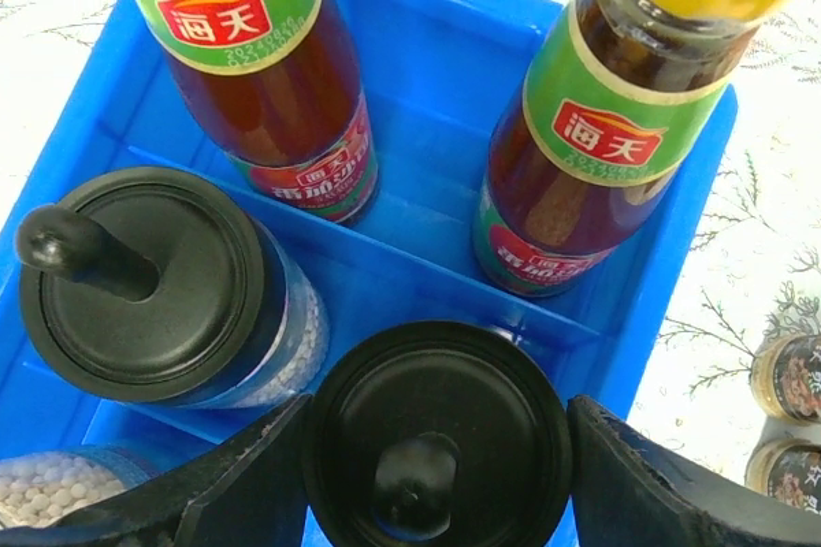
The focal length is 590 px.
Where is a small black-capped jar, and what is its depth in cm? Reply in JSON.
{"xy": [177, 315], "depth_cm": 14.6}
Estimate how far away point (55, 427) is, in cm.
22.6
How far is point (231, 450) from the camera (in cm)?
10.5
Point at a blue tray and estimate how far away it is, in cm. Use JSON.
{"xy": [446, 48], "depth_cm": 21.9}
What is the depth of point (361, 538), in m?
0.13
